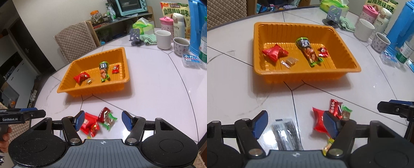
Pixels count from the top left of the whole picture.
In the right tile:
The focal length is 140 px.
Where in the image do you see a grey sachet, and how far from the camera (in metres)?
[285,133], 0.246 metres

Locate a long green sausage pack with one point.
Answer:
[308, 52]

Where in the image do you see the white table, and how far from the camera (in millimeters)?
(208, 83), 276 millimeters

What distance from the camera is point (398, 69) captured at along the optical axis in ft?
1.892

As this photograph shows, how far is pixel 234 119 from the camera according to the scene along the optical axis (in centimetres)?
25.2

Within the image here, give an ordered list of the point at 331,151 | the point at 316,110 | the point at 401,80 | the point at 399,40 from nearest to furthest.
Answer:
the point at 331,151 < the point at 316,110 < the point at 401,80 < the point at 399,40

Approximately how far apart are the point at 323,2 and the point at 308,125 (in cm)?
69.3

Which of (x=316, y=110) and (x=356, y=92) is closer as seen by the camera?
(x=316, y=110)

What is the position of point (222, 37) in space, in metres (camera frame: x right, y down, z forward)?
(-0.303, -0.161, 0.381)

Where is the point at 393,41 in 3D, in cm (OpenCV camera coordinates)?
(44.4, -21.4, 59.9)

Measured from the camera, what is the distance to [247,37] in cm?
41.3

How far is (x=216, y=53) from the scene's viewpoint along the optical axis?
33.7cm

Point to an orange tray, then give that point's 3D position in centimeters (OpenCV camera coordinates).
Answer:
(305,72), at (-1.1, -2.5, 29.4)

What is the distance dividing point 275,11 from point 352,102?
1.747ft

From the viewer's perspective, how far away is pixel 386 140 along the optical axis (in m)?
0.066

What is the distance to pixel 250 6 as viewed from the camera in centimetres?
89.7

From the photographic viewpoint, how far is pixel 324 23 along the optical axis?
0.612 m

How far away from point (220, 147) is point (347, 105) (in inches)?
13.49

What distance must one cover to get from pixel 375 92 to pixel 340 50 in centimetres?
18.5

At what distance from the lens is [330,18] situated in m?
0.575
